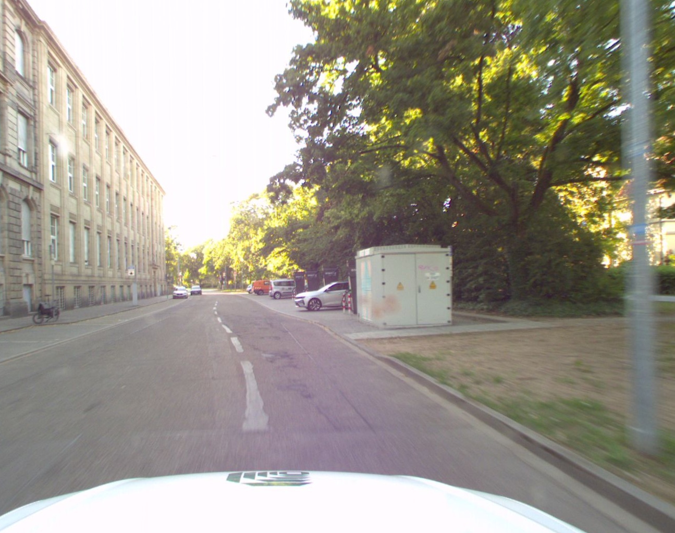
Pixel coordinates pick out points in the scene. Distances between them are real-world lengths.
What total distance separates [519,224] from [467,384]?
1256 cm

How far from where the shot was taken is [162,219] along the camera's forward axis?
73425 millimetres

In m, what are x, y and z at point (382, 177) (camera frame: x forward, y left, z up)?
(21.95, -1.73, 3.66)

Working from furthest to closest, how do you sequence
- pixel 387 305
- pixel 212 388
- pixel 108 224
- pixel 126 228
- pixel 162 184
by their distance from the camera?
1. pixel 162 184
2. pixel 126 228
3. pixel 108 224
4. pixel 387 305
5. pixel 212 388

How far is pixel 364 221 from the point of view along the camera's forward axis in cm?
3023

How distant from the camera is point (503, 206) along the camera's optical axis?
21.8m

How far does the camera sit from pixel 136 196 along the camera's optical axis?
2101 inches

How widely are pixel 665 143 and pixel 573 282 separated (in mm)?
6203

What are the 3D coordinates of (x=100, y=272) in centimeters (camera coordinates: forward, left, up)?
(3709, 1861, -47)

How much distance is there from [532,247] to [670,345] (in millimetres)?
9694

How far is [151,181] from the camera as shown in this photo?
6297cm

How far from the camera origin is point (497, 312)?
18604 mm

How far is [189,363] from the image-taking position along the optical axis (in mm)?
9179

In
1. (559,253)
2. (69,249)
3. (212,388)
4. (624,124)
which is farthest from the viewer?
(69,249)

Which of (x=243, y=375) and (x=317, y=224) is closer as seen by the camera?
(x=243, y=375)

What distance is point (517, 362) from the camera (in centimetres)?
856

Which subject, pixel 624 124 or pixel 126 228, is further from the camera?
pixel 126 228

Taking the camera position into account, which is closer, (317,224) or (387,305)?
(387,305)

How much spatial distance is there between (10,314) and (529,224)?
22.1 m

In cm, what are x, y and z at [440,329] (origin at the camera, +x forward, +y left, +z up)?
(1428, -266, -171)

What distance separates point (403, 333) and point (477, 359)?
4.73m

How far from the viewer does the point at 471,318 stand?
18103mm

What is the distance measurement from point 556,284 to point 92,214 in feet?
101
